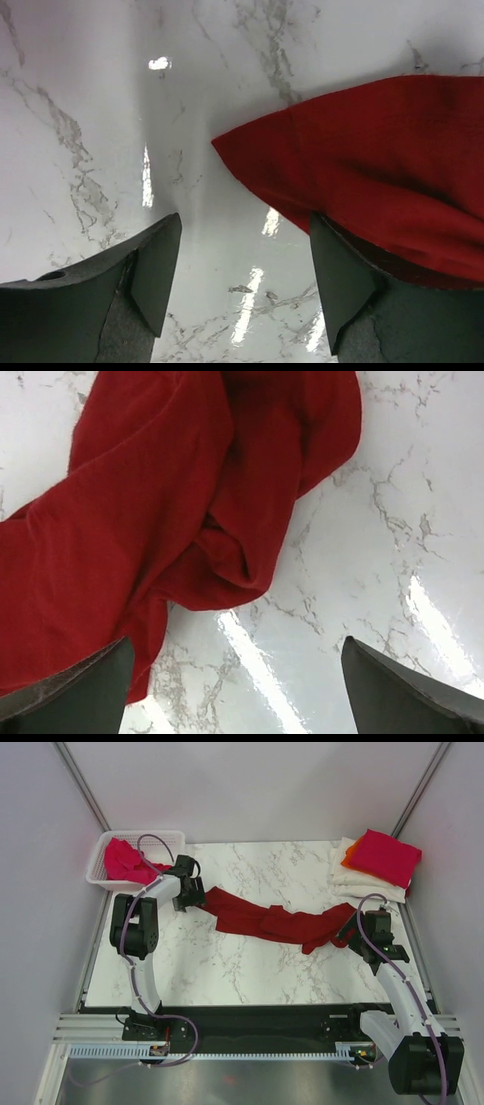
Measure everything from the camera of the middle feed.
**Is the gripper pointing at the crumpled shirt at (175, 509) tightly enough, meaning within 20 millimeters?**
No

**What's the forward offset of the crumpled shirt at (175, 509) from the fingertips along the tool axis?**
72 millimeters

